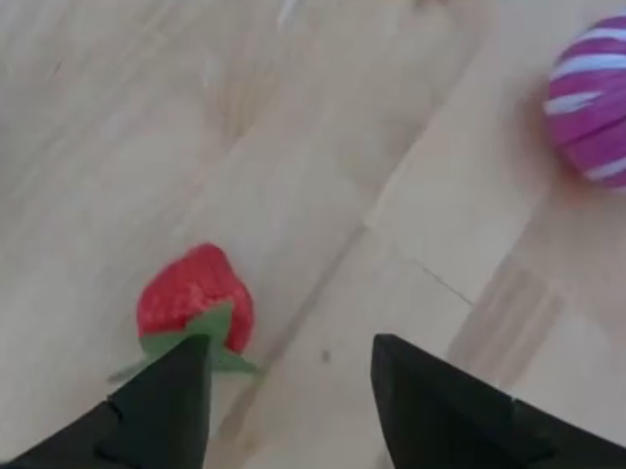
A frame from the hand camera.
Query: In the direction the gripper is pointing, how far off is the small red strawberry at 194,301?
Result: Estimated 2.3 cm.
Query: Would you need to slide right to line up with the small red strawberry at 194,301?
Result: No
